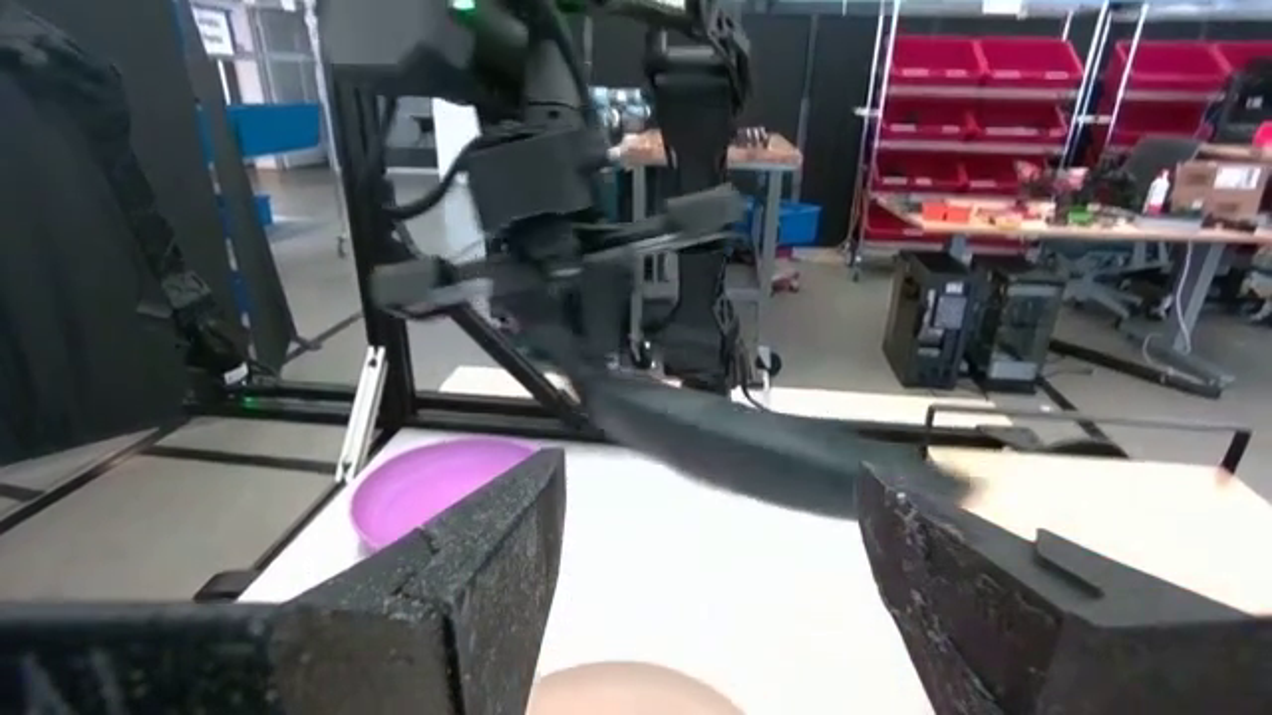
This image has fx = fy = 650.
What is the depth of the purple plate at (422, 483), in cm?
65.4
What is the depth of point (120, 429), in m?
2.244
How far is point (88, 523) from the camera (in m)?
1.831
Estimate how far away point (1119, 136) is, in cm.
364.0
